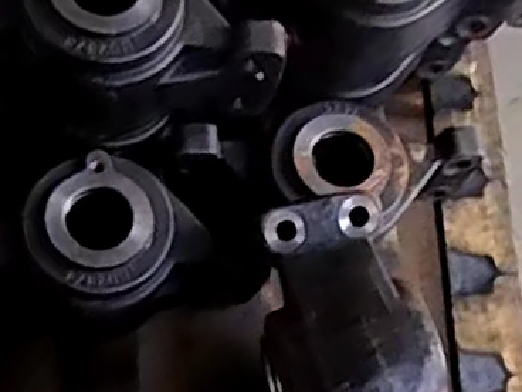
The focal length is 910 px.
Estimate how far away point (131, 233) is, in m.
0.61
